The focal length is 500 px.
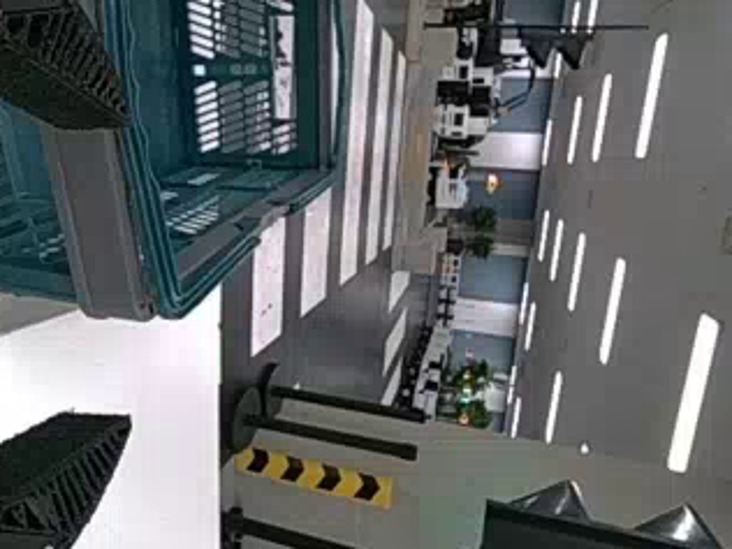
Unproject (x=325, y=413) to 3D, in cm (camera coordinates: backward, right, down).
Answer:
(-316.0, -26.2, 87.6)

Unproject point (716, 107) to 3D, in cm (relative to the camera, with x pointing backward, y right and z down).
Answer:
(-411.0, 268.6, -128.9)

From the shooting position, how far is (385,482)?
2.41 m

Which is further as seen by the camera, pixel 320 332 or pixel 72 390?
pixel 320 332

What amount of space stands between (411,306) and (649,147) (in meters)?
4.98

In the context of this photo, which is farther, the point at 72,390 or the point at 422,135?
the point at 422,135

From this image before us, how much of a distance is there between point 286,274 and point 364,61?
213.3 centimetres

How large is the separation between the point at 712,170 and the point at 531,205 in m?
9.80

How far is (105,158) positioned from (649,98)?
6.54 meters

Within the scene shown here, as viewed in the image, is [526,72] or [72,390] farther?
[526,72]

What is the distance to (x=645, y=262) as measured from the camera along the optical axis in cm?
525.3

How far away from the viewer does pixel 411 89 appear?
652.5 cm

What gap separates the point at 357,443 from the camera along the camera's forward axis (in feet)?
7.74

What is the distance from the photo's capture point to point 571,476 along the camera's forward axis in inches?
105.17

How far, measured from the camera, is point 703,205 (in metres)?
4.12

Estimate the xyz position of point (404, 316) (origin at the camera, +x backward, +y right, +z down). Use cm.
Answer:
(-890.4, 64.0, 72.9)

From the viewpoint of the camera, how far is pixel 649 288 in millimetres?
5072

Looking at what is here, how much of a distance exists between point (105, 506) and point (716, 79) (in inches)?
200.16

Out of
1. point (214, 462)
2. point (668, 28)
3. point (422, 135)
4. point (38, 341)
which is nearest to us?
point (38, 341)

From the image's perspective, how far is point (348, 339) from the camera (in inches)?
187.56

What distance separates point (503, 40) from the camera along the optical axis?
10.99 meters

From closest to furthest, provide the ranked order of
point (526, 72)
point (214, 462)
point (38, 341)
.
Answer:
point (38, 341), point (214, 462), point (526, 72)

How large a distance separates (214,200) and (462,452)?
8.868ft
